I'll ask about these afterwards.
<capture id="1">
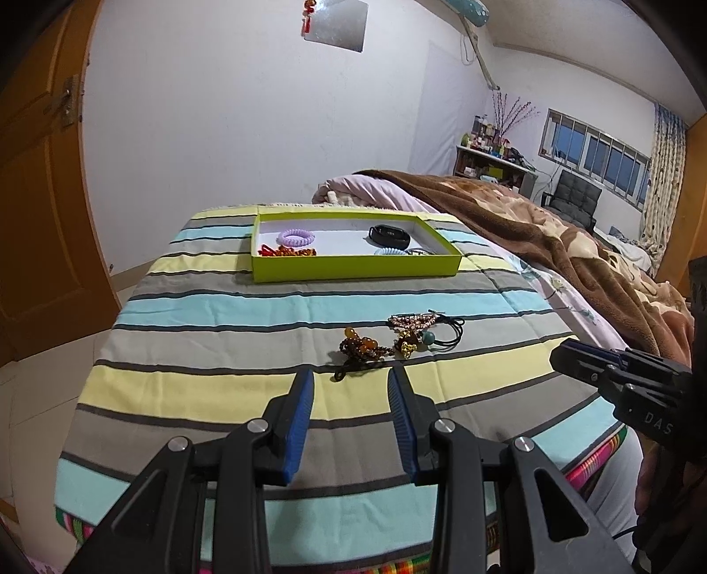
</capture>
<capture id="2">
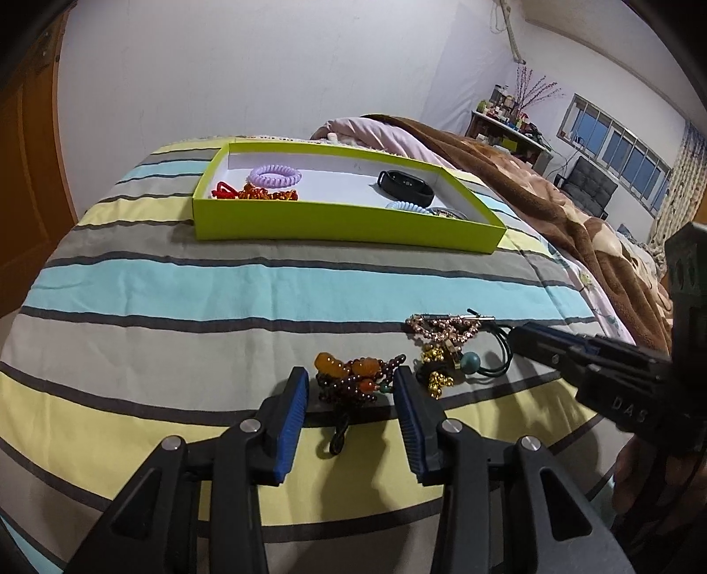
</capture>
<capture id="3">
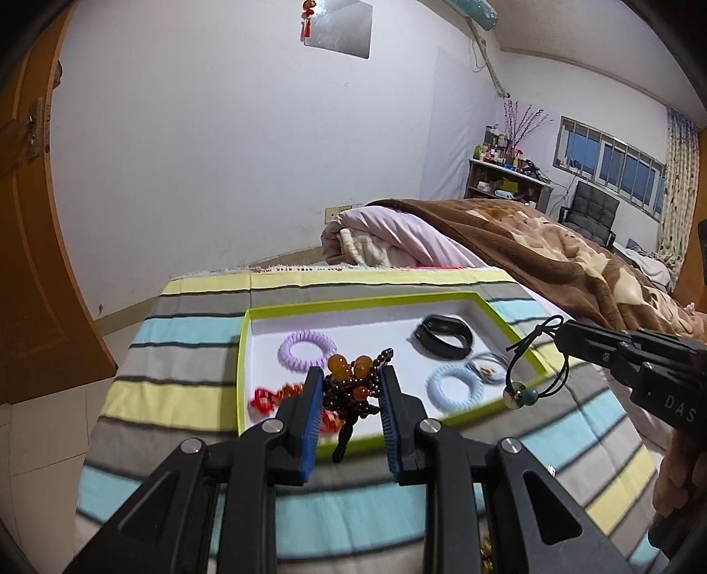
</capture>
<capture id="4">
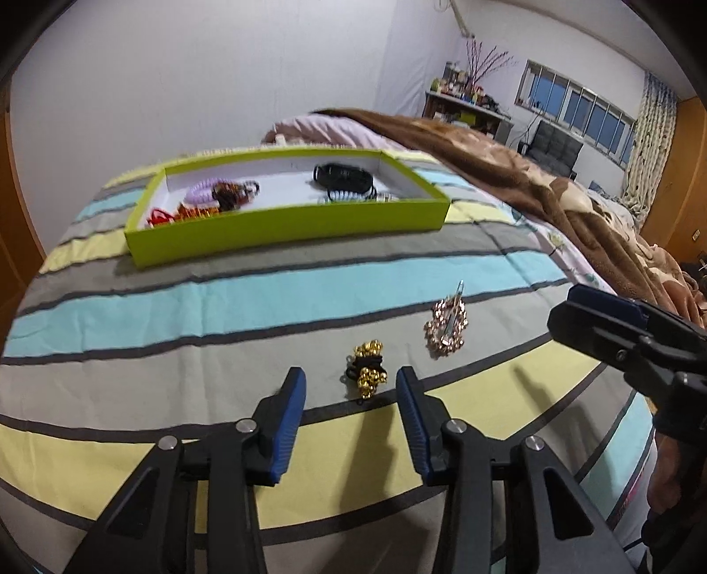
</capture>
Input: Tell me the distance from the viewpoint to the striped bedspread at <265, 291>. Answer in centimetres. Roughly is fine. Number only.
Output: 17
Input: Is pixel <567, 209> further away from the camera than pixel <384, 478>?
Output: Yep
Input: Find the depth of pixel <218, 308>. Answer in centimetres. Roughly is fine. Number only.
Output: 15
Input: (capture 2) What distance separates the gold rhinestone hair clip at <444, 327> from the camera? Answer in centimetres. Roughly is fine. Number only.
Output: 16
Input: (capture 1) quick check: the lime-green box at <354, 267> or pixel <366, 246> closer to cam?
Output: lime-green box at <354, 267>
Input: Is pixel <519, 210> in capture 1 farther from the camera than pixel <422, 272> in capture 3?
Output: Yep
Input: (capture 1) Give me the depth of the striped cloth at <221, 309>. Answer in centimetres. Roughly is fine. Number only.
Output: 26
